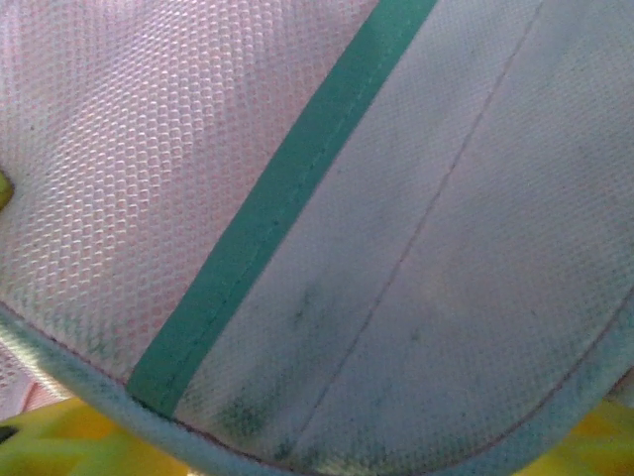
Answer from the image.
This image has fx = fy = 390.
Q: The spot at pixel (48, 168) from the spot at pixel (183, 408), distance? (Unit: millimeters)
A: Approx. 65 millimeters
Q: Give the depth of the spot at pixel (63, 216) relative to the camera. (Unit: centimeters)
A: Approx. 8.6 centimeters
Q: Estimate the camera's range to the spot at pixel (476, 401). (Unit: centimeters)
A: Approx. 6.7 centimeters
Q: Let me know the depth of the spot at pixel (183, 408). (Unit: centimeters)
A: Approx. 7.2 centimeters
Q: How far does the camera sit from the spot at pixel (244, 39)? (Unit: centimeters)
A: Approx. 9.6 centimeters
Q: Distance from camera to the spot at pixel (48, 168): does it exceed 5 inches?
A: No
